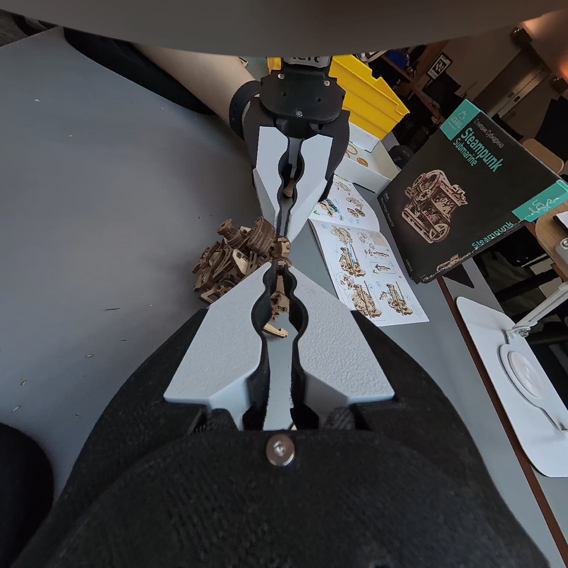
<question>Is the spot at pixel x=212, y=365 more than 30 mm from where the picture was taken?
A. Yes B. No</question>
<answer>A</answer>
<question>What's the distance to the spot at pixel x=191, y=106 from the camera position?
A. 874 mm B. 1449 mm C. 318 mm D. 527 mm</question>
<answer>C</answer>
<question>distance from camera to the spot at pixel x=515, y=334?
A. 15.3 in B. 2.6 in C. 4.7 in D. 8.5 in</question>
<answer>A</answer>
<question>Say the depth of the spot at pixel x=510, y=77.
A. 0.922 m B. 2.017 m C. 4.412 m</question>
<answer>C</answer>
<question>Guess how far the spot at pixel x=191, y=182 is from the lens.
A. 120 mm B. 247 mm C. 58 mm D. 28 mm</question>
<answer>B</answer>
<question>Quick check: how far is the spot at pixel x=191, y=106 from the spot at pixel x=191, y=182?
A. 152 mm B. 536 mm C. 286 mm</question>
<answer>A</answer>
